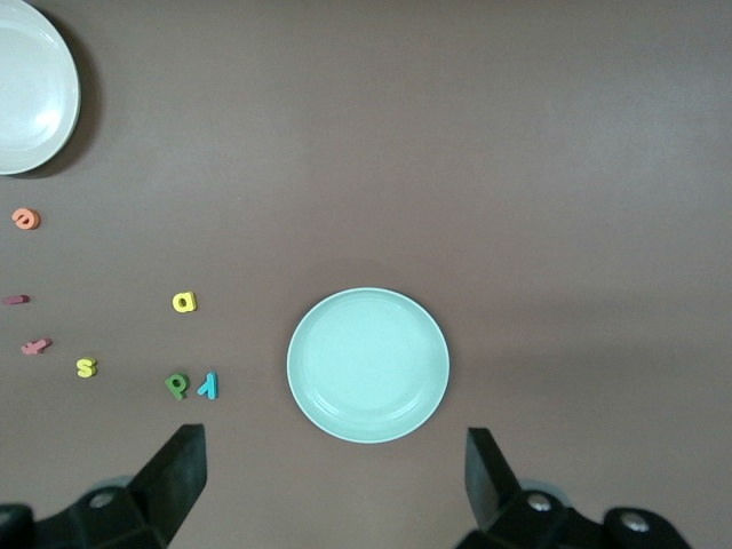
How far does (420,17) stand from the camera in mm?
503

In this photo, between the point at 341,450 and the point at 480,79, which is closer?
the point at 480,79

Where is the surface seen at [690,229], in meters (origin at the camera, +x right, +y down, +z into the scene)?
(0.389, -0.057, 0.530)

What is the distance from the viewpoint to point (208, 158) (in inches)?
20.94

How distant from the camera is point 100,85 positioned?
523mm

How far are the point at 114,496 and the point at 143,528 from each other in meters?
0.018

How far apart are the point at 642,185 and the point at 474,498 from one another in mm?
518

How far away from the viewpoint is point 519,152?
0.522 m

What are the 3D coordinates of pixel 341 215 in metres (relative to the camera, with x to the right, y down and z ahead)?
(-0.033, -0.074, 0.538)

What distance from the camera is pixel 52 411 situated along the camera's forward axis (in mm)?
586

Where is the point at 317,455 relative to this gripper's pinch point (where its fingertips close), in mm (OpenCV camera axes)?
(-57, 179, 423)

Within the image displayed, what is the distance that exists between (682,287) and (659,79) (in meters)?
0.249

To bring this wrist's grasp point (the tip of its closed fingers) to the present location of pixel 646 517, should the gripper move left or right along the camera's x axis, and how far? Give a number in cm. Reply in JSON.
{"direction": "right", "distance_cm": 7.1}

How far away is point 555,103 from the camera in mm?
513

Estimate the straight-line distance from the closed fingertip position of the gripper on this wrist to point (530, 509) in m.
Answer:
0.079

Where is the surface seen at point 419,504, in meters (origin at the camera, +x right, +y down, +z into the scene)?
(0.068, 0.308, 0.593)

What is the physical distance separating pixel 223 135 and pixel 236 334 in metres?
0.246

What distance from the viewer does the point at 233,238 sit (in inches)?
21.49

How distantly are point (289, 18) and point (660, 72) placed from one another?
1.416 feet

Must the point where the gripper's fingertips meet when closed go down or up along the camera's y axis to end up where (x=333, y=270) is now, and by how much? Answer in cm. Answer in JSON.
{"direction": "up", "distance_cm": 6.7}

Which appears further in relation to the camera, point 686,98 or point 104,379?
point 104,379

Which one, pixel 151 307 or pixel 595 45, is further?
pixel 151 307

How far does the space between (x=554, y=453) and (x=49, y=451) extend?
0.677m

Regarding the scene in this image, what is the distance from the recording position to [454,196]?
53.1cm

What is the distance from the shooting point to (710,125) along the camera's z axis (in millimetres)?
512
